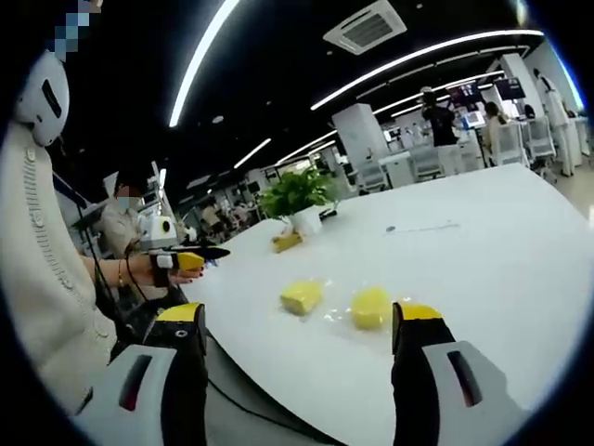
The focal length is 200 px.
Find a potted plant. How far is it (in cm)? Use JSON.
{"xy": [290, 199], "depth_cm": 85.8}
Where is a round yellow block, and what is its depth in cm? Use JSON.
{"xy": [372, 306], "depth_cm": 29.2}
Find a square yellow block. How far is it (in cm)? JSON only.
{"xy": [302, 296], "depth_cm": 41.0}
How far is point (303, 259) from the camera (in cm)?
71.8
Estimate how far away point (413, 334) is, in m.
0.067
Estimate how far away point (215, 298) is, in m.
0.668
